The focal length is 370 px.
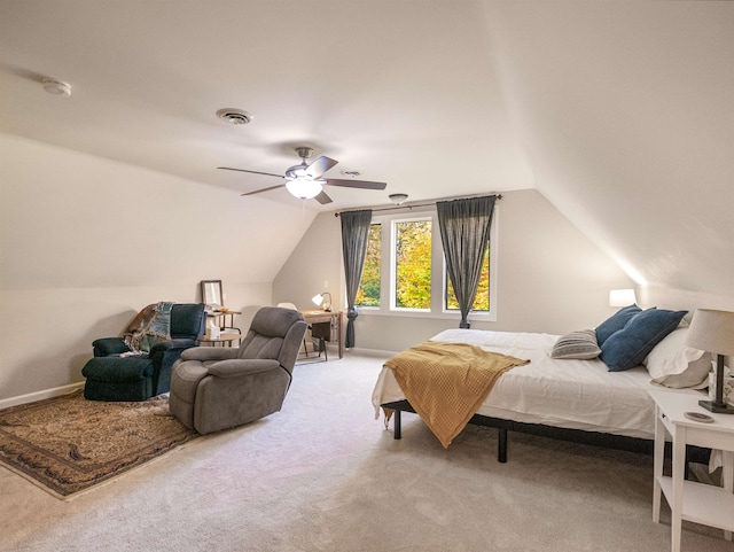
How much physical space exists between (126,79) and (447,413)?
2.98m

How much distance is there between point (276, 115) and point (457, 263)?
341 centimetres

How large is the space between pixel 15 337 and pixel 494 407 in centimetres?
469

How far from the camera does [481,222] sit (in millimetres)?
5211

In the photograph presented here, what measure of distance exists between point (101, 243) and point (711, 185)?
5.12 m

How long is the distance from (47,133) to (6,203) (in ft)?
2.79

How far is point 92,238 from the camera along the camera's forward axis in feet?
13.4

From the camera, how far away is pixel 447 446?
2805 mm

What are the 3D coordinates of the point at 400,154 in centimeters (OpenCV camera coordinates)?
(32, -117, 358)

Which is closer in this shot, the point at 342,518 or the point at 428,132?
the point at 342,518

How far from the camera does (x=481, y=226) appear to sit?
5207mm

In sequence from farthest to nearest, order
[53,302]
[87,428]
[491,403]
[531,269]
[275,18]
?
[531,269] > [53,302] > [87,428] > [491,403] > [275,18]

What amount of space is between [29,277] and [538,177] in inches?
217

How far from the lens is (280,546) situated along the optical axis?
1838mm

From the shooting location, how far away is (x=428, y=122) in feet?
9.27

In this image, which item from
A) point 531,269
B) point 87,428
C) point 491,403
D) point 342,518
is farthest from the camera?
point 531,269

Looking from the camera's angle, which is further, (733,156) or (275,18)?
(275,18)

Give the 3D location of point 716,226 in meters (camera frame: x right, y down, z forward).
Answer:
(1.57, -0.22, 1.68)

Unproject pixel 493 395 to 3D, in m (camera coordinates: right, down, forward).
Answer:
(0.89, 0.84, 2.62)

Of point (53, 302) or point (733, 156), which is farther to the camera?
point (53, 302)

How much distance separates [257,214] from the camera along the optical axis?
5590 millimetres

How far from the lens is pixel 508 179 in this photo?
4.52 m

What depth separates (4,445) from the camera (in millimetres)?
2883
